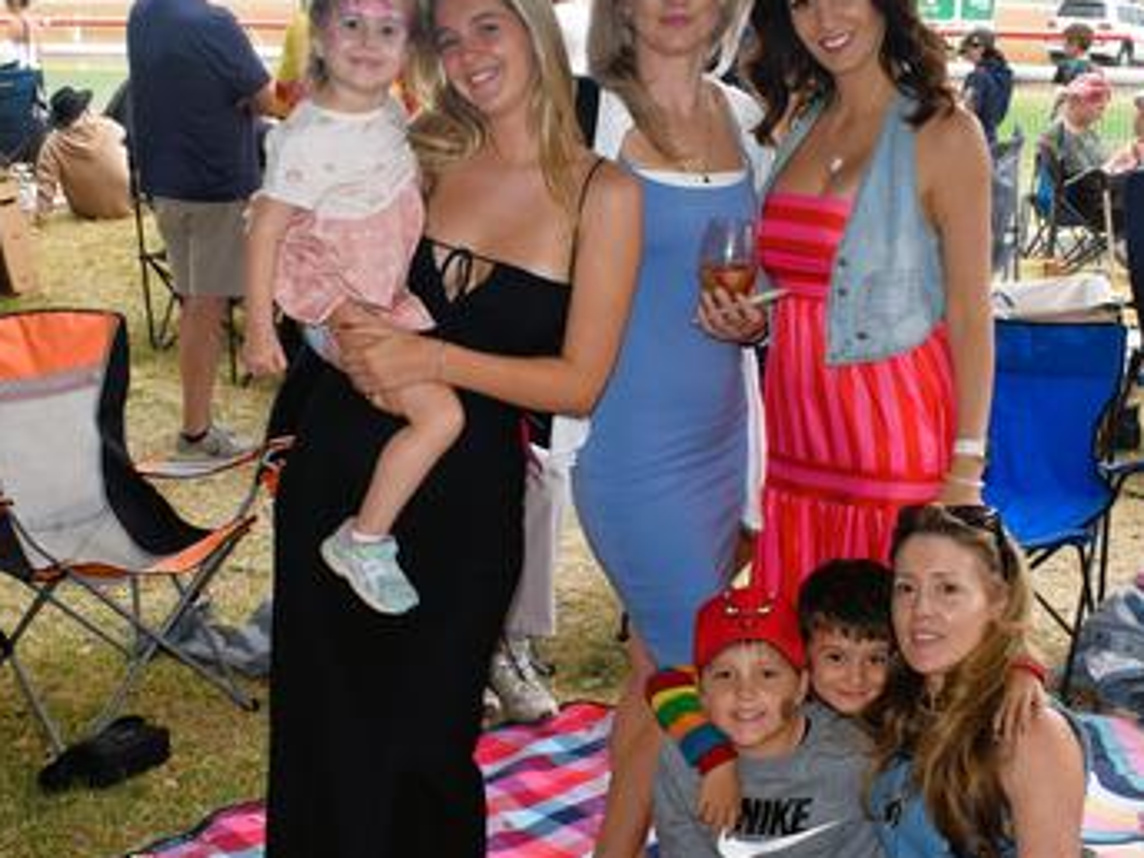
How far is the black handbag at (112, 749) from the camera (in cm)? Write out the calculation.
Endpoints: (41, 791), (167, 727)
Physical span ~ 30.8 cm
Apparent span = sqrt((167 - 41)**2 + (791 - 727)**2) = 141 px
Focal length ~ 1950 px
Distance from the camera = focal length * physical span / apparent span = 1950 * 30.8 / 141 = 426.0 cm
